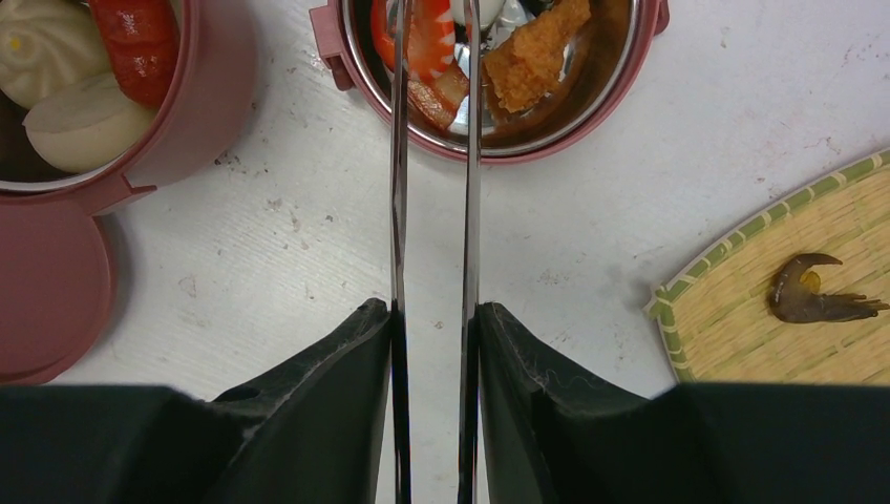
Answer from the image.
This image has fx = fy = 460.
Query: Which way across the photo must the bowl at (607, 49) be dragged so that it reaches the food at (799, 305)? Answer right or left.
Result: right
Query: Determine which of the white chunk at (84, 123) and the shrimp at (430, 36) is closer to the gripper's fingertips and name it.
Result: shrimp
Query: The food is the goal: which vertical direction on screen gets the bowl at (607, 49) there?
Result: down
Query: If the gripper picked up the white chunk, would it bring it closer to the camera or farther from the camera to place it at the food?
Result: farther
